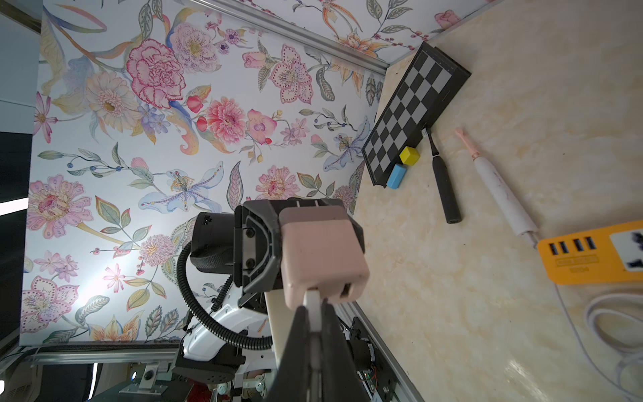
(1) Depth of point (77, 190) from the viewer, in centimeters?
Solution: Approximately 62.9 centimeters.
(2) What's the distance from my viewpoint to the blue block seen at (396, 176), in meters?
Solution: Approximately 0.567 meters.
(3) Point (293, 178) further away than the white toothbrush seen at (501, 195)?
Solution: Yes.
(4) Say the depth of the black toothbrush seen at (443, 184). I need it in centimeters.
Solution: Approximately 43.4 centimeters.
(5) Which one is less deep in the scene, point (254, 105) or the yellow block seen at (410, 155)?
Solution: The yellow block seen at (410, 155).
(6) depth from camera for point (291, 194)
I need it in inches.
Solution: Approximately 31.4 inches.
